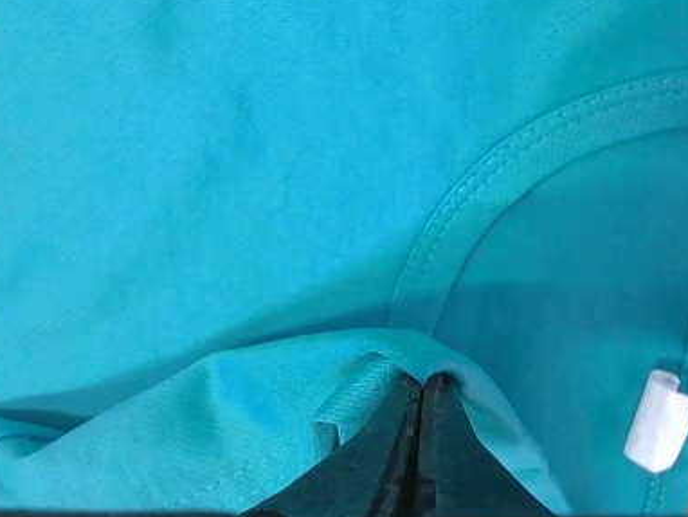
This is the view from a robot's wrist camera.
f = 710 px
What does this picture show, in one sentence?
It shows a close-up of a dark gripper at a fold in a turquoise garment with a stitched, curved edge.
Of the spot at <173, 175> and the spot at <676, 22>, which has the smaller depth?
spot at <676, 22>
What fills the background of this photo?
Turquoise fabric, which looks like a garment, fills the background.
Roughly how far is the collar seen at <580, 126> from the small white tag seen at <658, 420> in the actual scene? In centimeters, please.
8.2
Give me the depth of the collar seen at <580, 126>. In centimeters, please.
17.1
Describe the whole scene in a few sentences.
A turquoise garment fills the view, with a curved, stitched band like a neckline on the right. At the bottom, the dark tips of a gripper are at a raised fold of the cloth. A small white tag is near the lower right edge.
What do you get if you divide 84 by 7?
Twelve
